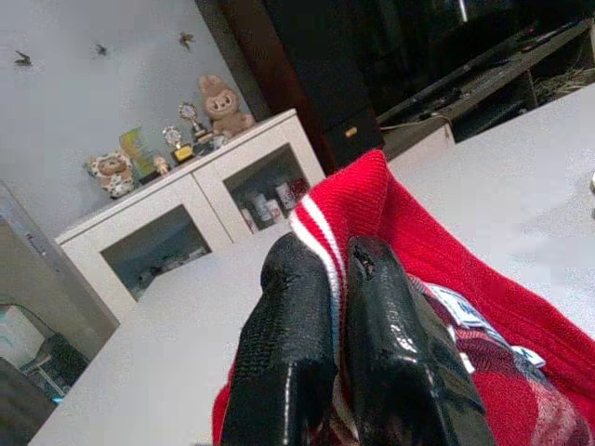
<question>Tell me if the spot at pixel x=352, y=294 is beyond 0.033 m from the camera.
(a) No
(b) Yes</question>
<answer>(b) Yes</answer>
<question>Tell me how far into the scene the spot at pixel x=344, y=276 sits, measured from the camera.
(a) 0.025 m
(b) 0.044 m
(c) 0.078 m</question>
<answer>(c) 0.078 m</answer>
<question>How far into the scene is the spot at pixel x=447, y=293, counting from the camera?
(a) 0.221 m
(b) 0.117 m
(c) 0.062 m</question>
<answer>(b) 0.117 m</answer>
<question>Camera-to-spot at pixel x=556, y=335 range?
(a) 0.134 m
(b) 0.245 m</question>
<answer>(a) 0.134 m</answer>
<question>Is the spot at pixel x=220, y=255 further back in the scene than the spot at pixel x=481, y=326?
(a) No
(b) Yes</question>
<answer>(b) Yes</answer>
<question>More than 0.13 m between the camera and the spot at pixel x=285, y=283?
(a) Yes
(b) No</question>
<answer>(b) No</answer>
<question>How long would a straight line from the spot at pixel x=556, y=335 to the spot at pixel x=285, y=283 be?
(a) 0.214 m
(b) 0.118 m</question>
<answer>(b) 0.118 m</answer>
